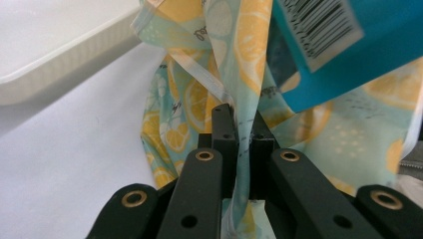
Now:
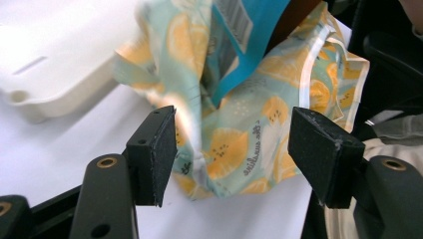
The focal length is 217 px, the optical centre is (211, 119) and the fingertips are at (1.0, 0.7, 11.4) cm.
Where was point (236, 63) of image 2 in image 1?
[296, 81]
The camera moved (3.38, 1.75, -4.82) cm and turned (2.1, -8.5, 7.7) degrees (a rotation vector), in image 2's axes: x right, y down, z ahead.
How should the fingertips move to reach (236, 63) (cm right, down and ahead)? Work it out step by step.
In image 1: (296, 81)
Lens distortion: small
Corrected for the turn = (296, 81) rotated by (-2.1, 8.5, -7.7) degrees = (329, 73)
Disparity in x = 329 - 236 = 93 px
Pixels from centre = 329 - 211 = 118 px
Depth = (focal length * move right - pixels from centre * move ahead) / disparity = (217 * 3.38 - 118 * (-4.82)) / 93 = (733.46 - (-568.76)) / 93 = 1302.22 / 93 = 14.0 cm
Right of the camera = (x - centre x) * depth / focal length = (236 - 211) * 14.0 / 217 = 1.6 cm
Down from the camera = (y - centre y) * depth / focal length = (63 - 119) * 14.0 / 217 = -3.6 cm
Offset = (right, down, depth) - fingertips = (1.6, -3.6, 14.0) - (1.0, 0.7, 11.4) = (0.6, -4.3, 2.6) cm
Between the fingers? no
